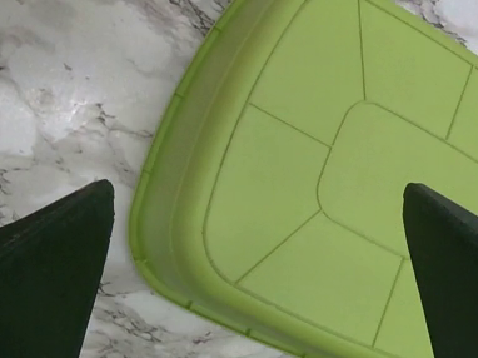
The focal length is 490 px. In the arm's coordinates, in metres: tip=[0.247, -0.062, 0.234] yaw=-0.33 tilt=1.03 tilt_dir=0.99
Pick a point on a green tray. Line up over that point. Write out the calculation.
Green tray: pixel (320, 99)
Where the gripper would land: (162, 188)
Offset right in the image ≈ 0.095 m
Offset up in the image ≈ 0.057 m
Image right, in the arm's axes = (cos(yaw), sin(yaw)) = (cos(-0.33), sin(-0.33)) = (0.946, -0.324)
Image up, in the arm's axes = (-sin(yaw), cos(yaw)) = (0.324, 0.946)
Move = offset right × image right + offset up × image up = 0.095 × (0.946, -0.324) + 0.057 × (0.324, 0.946) = (0.108, 0.023) m
Goal = tip + move = (0.247, -0.062) + (0.108, 0.023) = (0.355, -0.039) m
Distance to move = √(0.108² + 0.023²) = 0.110 m
Already lined up (within 0.02 m)? 0.110 ≥ 0.02, so no
